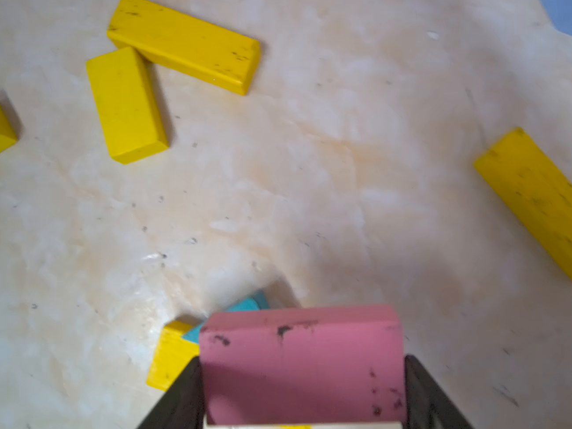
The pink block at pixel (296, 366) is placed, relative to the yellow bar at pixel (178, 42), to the right in this shot.
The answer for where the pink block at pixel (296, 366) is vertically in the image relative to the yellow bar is down.
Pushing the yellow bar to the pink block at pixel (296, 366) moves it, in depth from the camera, closer
